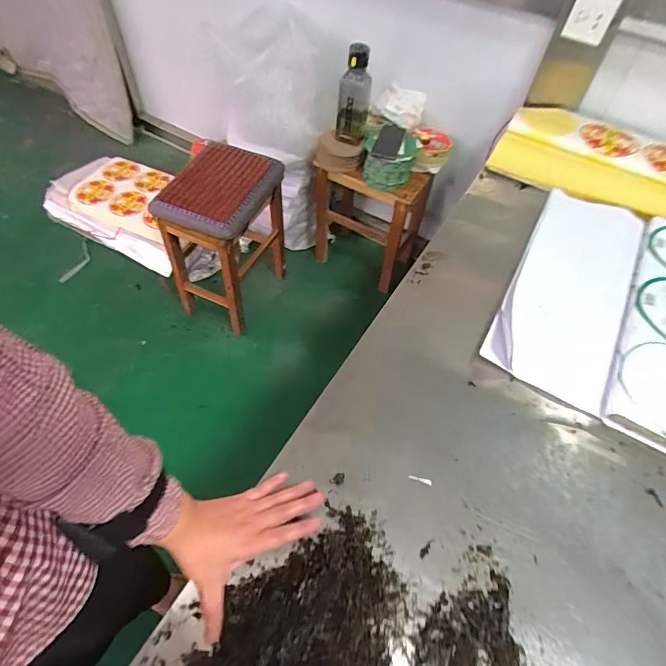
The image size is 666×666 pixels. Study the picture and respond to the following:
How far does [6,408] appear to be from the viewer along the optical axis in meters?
0.305

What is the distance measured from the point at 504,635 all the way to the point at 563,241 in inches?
27.91

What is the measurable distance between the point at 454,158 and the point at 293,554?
4.021 ft

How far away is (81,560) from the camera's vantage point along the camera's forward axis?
1.741 ft

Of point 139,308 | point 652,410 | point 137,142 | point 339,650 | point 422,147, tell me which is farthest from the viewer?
point 137,142

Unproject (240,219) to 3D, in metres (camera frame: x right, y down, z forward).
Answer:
(-0.246, -0.304, 1.150)

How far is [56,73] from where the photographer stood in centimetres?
206.9

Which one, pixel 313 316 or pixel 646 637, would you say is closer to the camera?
pixel 646 637

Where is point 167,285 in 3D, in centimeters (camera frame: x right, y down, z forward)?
(-57.5, -16.5, 149.5)

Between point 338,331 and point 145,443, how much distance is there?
108.4 cm

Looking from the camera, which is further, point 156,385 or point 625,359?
point 156,385

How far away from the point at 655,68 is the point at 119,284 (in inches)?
67.30

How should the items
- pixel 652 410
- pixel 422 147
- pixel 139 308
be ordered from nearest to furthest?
pixel 652 410
pixel 422 147
pixel 139 308

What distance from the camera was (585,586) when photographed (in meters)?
0.517

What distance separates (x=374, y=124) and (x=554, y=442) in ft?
4.020

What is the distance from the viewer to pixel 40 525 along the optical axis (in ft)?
1.531

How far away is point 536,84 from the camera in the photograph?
1.188 metres

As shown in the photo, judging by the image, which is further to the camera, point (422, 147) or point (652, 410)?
point (422, 147)

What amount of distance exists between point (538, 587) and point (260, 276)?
127.9cm

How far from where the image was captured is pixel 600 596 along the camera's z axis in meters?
0.513

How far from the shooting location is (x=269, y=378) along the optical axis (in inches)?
54.70

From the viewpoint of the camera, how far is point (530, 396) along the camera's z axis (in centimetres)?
67.1

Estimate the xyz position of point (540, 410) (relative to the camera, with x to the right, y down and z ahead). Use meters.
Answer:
(0.317, 0.118, 0.661)
